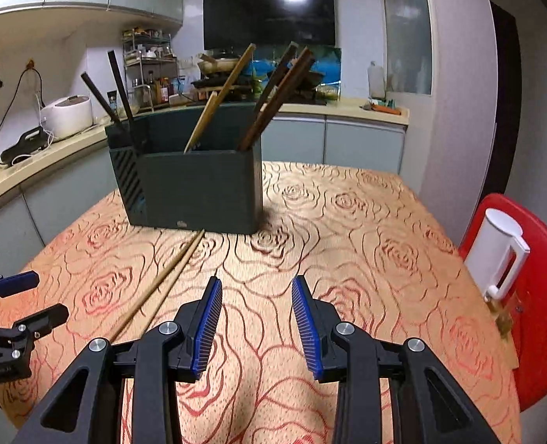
farther from viewpoint pixel [287, 400] vs pixel [453, 239] - pixel [453, 239]
depth of pixel [332, 297] - 9 inches
measured depth of pixel [318, 351] - 3 inches
viewer distance to pixel [284, 325] - 8 inches
